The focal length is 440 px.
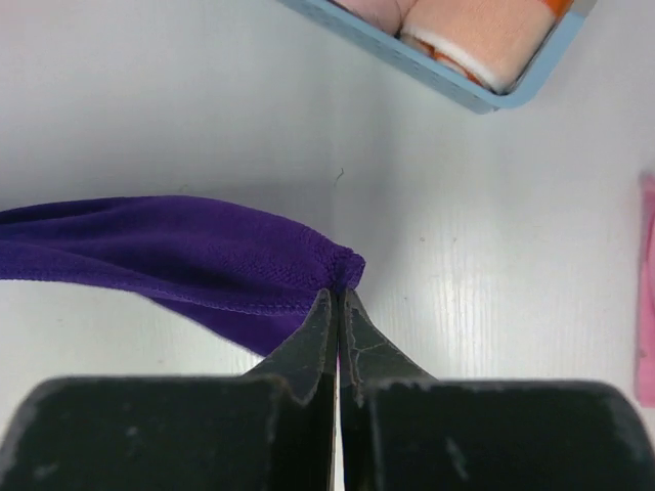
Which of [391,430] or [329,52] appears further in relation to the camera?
[329,52]

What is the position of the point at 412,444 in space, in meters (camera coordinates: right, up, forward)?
(0.006, -0.014, 0.031)

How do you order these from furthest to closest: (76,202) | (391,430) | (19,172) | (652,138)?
1. (19,172)
2. (76,202)
3. (652,138)
4. (391,430)

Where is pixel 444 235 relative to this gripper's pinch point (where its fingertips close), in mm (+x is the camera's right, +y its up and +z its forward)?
(90, 25, 201)

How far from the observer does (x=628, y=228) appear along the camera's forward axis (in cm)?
32.5

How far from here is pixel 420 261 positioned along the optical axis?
1.167 feet

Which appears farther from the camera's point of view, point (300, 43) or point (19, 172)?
point (19, 172)

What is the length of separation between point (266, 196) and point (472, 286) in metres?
0.184

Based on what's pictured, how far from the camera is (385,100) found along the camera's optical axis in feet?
1.139

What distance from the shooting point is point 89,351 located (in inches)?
16.41

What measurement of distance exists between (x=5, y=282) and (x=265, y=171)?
27.5cm

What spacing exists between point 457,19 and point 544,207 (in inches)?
6.30

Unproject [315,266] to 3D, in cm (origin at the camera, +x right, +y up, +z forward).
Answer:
(-0.5, -0.9, 18.4)

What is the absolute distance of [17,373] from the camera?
43.3cm

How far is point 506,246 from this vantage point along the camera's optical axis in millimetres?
343

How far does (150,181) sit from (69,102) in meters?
0.102

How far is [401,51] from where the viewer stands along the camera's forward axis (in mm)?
262

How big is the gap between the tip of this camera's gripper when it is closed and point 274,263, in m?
0.051

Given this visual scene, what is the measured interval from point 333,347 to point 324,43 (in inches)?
12.30

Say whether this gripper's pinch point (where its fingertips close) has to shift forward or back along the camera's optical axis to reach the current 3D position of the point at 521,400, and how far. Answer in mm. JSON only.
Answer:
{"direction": "back", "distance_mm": 116}

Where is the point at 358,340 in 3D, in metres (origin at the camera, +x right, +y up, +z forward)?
(0.007, -0.021, 0.097)

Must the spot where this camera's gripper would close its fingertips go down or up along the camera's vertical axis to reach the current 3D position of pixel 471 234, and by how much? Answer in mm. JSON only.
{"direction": "up", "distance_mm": 26}

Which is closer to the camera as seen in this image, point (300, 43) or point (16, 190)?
point (300, 43)

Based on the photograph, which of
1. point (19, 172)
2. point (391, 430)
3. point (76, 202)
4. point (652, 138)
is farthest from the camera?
point (19, 172)

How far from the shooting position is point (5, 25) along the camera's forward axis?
1.303 ft

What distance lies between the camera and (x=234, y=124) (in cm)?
37.0

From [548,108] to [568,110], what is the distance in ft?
0.049
